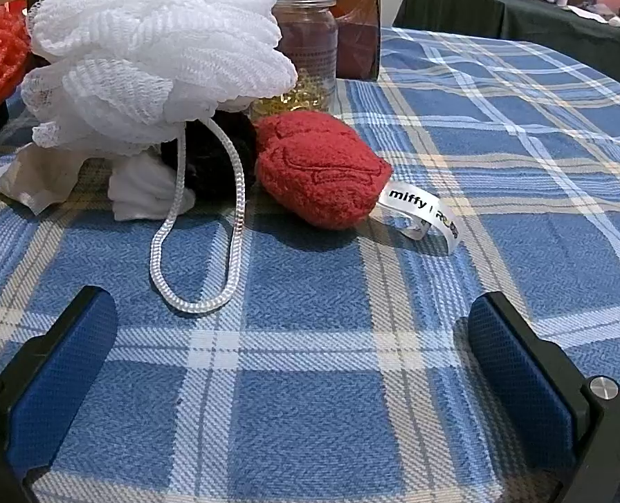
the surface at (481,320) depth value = 10.5 cm
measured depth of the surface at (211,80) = 10.9 cm
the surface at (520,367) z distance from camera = 8.4 cm
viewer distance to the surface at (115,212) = 13.9 cm
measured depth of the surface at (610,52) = 72.7 cm
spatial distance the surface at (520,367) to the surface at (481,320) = 2.2 cm
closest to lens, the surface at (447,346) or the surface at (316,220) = the surface at (447,346)
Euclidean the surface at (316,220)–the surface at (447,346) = 5.5 cm
